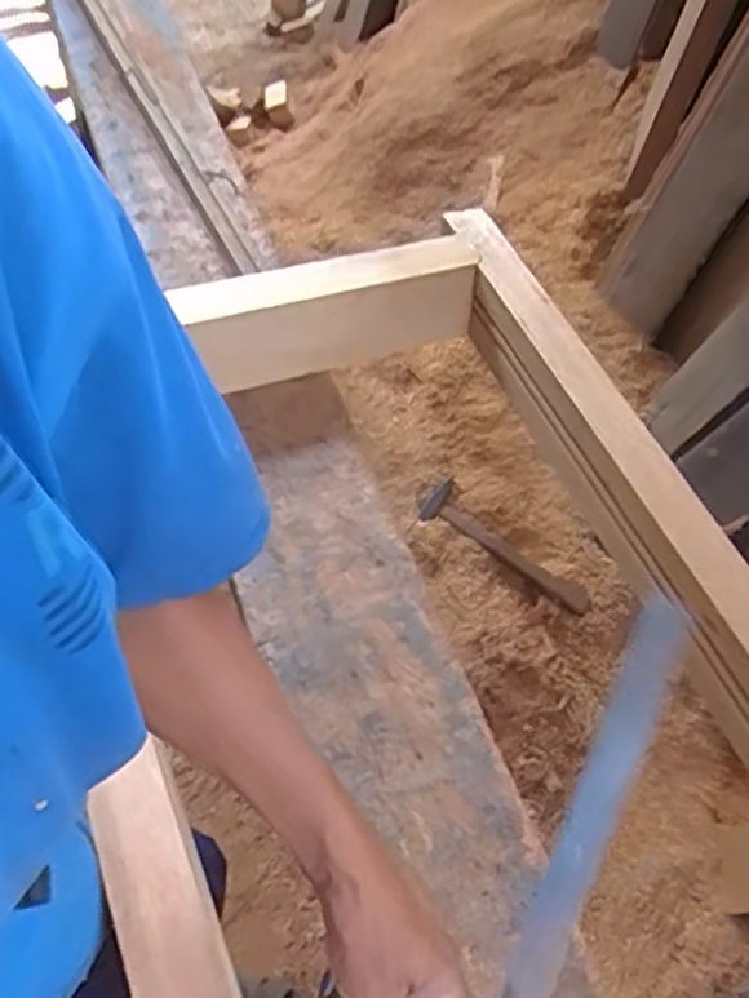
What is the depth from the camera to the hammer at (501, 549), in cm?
124.9
